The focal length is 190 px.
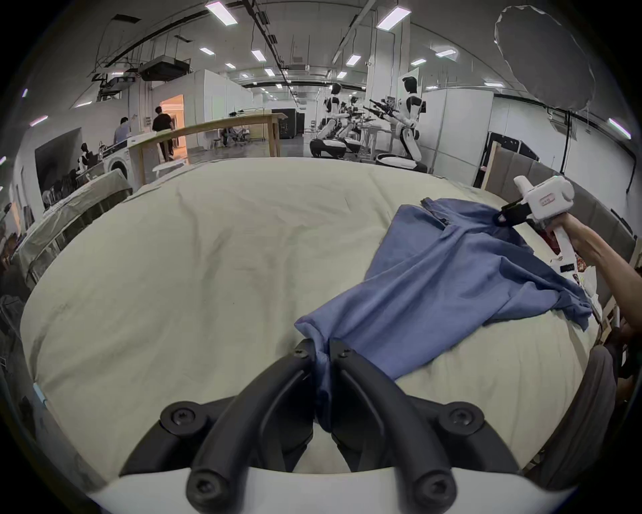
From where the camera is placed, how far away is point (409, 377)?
12.9 cm
